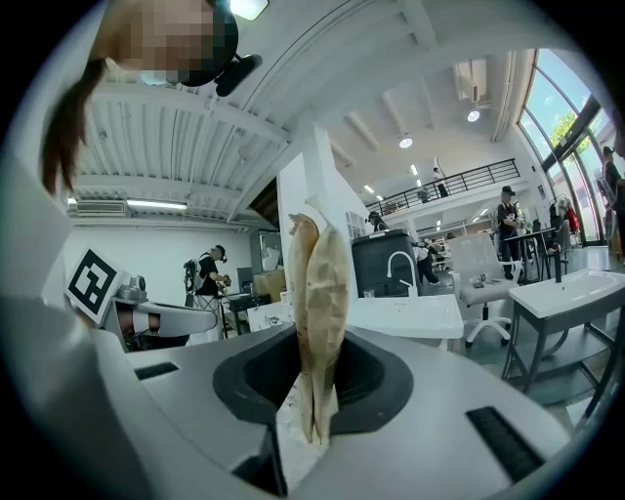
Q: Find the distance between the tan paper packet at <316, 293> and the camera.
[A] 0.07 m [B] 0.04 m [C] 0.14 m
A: [A]
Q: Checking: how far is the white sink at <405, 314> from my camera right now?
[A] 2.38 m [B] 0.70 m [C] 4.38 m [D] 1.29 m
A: [B]
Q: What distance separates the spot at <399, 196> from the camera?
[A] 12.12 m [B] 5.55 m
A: [B]
